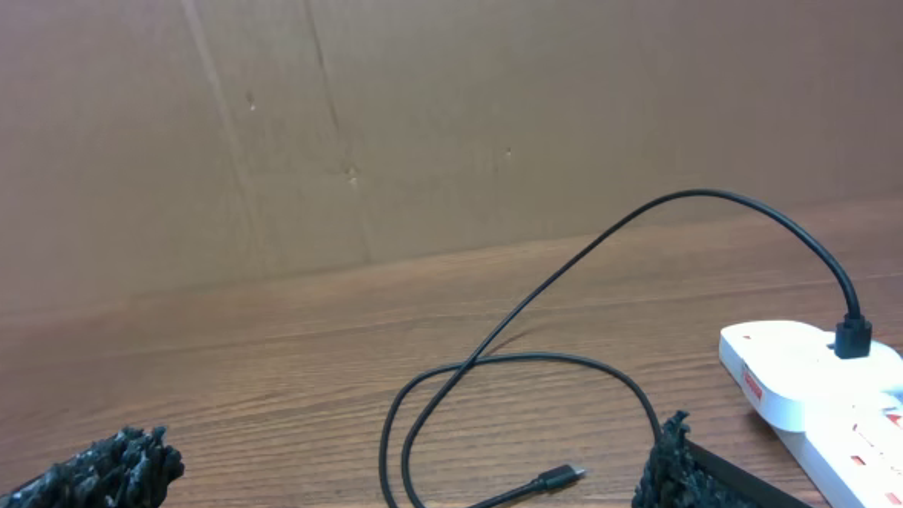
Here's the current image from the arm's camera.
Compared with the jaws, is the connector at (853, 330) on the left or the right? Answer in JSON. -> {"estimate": "right"}
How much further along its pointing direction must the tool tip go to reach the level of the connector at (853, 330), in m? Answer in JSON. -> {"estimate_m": 0.151}
